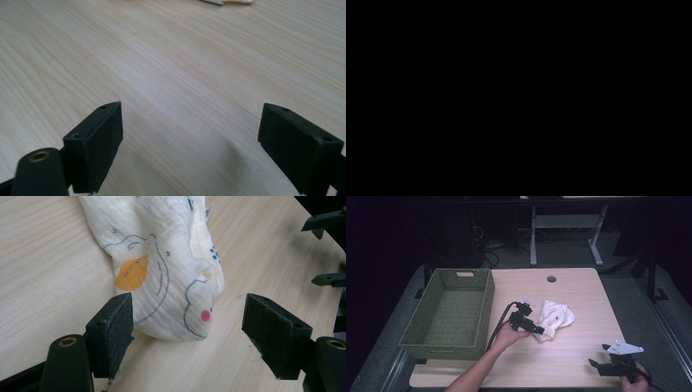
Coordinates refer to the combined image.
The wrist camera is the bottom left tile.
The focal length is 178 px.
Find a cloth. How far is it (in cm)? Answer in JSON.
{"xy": [163, 278], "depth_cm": 12.2}
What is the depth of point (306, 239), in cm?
29.5
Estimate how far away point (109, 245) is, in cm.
15.2
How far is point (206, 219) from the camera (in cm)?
21.9
